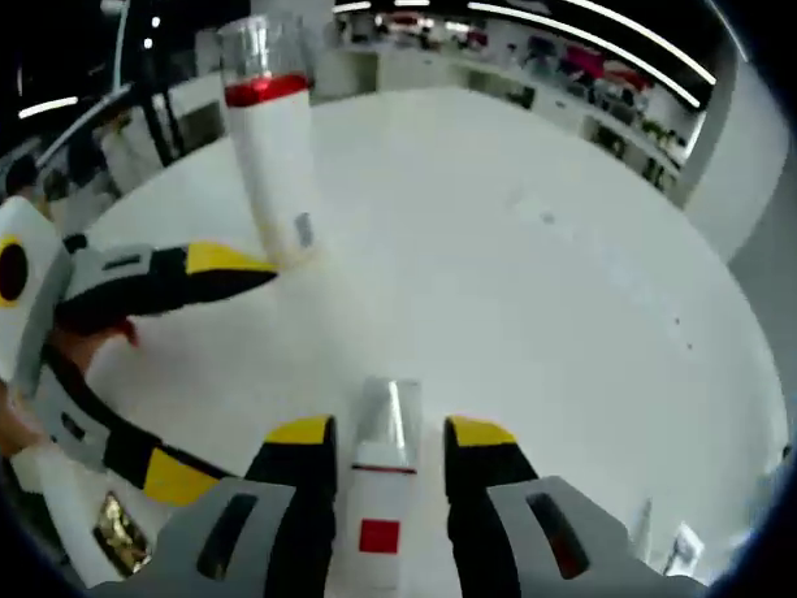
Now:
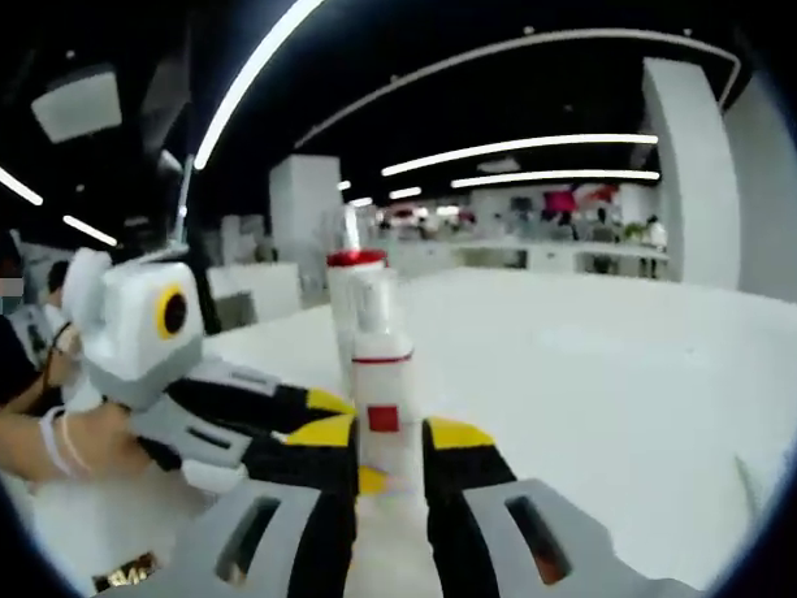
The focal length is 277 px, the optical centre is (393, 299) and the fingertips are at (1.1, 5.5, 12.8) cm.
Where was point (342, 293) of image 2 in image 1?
[244, 136]
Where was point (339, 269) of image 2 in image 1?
[241, 109]
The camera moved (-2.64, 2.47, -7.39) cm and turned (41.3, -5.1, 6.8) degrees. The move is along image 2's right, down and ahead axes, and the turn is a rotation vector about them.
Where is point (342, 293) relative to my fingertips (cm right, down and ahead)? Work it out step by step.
Match in image 1: (244, 136)
Lens distortion: too large to triangulate
Depth ≈ 21.5 cm
Right of the camera = (x - centre x) * depth / focal length = (342 - 393) * 21.5 / 277 = -4.0 cm
Down from the camera = (y - centre y) * depth / focal length = (293 - 299) * 21.5 / 277 = -0.5 cm
Offset = (right, down, depth) - fingertips = (-4.0, -0.5, 21.5) - (1.1, 5.5, 12.8) = (-5.1, -6.0, 8.7) cm
Would closing now pinch that exact spot? no
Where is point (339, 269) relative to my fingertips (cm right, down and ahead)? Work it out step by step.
Match in image 1: (241, 109)
Lens distortion: too large to triangulate
Depth ≈ 21.2 cm
Right of the camera = (x - centre x) * depth / focal length = (339 - 393) * 21.2 / 277 = -4.1 cm
Down from the camera = (y - centre y) * depth / focal length = (269 - 299) * 21.2 / 277 = -2.3 cm
Offset = (right, down, depth) - fingertips = (-4.1, -2.3, 21.2) - (1.1, 5.5, 12.8) = (-5.2, -7.8, 8.4) cm
Would closing now pinch that exact spot? no
